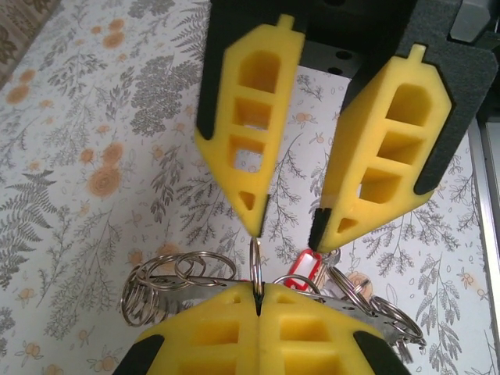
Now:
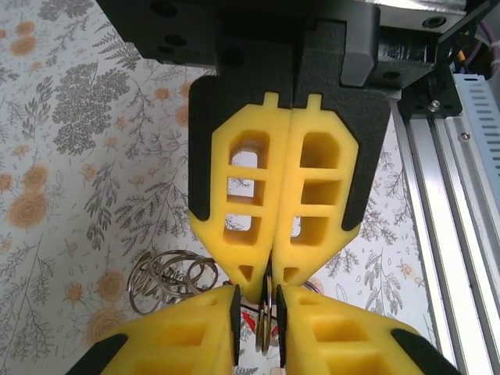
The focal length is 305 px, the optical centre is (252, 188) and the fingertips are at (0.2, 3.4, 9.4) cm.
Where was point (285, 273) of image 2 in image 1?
[341, 224]
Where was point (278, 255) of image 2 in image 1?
[341, 202]
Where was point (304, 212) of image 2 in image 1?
[377, 165]
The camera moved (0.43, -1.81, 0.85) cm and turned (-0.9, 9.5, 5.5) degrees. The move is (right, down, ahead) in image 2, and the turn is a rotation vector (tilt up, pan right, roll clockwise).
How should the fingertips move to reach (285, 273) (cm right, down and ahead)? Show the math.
Same point in image 1: (341, 224)
Lens distortion: small
Without the rotation = (341, 224) rotated by (0.9, -9.5, -5.5) degrees = (291, 212)
Parallax in y = 212 - 273 = -61 px
Pixels from centre = 212 - 188 = 24 px
Depth = (focal length × move down - pixels from centre × move ahead) / parallax = (305 × (-1.81) - 24 × 0.85) / (-61) = (-552.05 - 20.4) / (-61) = -572.45 / (-61) = 9.4 cm
Right of the camera = (x - centre x) × depth / focal length = (285 - 252) × 9.4 / 305 = 1.0 cm
Down from the camera = (y - centre y) × depth / focal length = (273 - 188) × 9.4 / 305 = 2.6 cm
From the fingertips = (right, down, depth) - fingertips = (1.0, 2.6, 9.4) - (0.2, 3.4, 9.4) = (0.8, -0.8, 0.0) cm
Between the fingers? yes
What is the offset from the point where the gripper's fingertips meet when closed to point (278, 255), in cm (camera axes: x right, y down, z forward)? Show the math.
Same point in image 1: (341, 202)
Lens distortion: small
Without the rotation = (341, 202) rotated by (0.9, -9.5, -5.5) degrees = (289, 191)
Parallax in y = 191 - 255 = -64 px
Pixels from centre = 191 - 188 = 3 px
Depth = (focal length × move down - pixels from centre × move ahead) / parallax = (305 × (-1.81) - 3 × 0.85) / (-64) = (-552.05 - 2.55) / (-64) = -554.6 / (-64) = 8.7 cm
Right of the camera = (x - centre x) × depth / focal length = (278 - 252) × 8.7 / 305 = 0.7 cm
Down from the camera = (y - centre y) × depth / focal length = (255 - 188) × 8.7 / 305 = 1.9 cm
From the fingertips = (right, down, depth) - fingertips = (0.7, 1.9, 8.7) - (0.2, 3.4, 9.4) = (0.5, -1.5, -0.7) cm
Between the fingers? maybe
